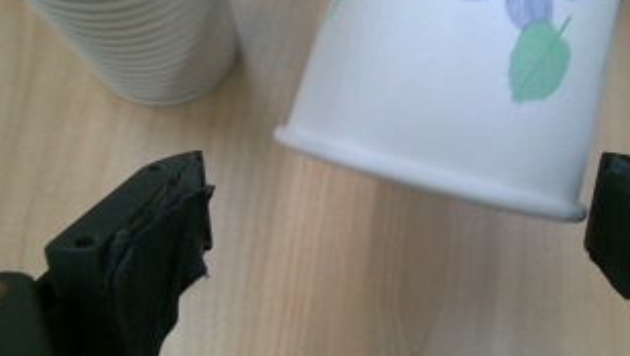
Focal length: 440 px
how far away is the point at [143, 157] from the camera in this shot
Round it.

Relative to the camera, the point at [143, 157] sits at a depth of 22 cm.

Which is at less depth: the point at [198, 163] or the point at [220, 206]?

For the point at [198, 163] versus the point at [220, 206], closer to the camera is the point at [198, 163].

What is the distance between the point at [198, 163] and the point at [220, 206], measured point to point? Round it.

The actual distance between the point at [198, 163] and the point at [220, 206] is close to 12 cm.

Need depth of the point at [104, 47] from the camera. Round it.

Along the camera's viewing axis, the point at [104, 47] is 17 cm out.

